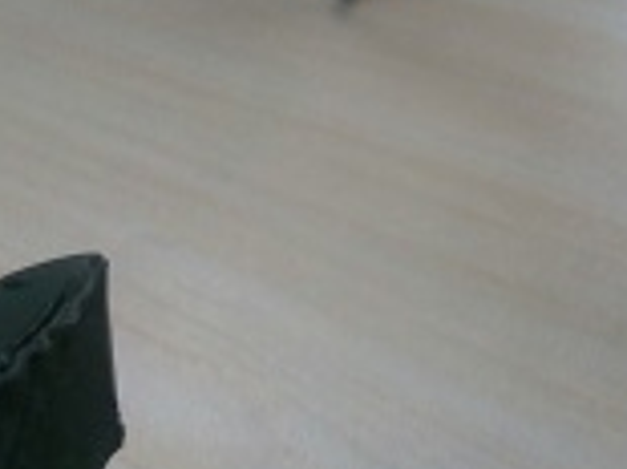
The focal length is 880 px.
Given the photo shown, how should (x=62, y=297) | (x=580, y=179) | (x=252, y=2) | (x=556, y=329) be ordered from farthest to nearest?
(x=252, y=2), (x=580, y=179), (x=556, y=329), (x=62, y=297)

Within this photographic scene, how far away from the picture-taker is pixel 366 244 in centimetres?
17.6

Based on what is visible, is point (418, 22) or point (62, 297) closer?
point (62, 297)

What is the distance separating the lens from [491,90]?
7.85 inches

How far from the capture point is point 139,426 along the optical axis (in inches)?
6.17

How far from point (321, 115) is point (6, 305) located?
0.13 meters

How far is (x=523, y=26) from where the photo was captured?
0.696 feet

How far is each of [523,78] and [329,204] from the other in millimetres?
56

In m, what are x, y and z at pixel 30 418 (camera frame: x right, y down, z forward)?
(-0.024, 0.016, 0.075)

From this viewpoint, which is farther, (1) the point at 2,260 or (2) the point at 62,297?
(1) the point at 2,260

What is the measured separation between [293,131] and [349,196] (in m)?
0.03

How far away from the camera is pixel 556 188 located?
0.18m

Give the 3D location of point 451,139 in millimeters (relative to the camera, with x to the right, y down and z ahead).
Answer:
(30, -21, 192)

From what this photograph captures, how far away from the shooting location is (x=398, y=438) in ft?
0.49

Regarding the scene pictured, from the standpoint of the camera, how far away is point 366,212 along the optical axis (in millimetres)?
181

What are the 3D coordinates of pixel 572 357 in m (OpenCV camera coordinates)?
(0.046, 0.022, 0.153)

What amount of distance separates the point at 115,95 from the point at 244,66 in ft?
0.11

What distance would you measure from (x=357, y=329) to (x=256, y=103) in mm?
69

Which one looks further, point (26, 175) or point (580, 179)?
point (26, 175)

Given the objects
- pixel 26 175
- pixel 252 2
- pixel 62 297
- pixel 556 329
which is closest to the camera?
pixel 62 297

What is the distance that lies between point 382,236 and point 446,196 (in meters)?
0.02

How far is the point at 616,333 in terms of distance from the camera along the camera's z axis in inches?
6.11

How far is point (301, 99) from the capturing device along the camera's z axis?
207mm
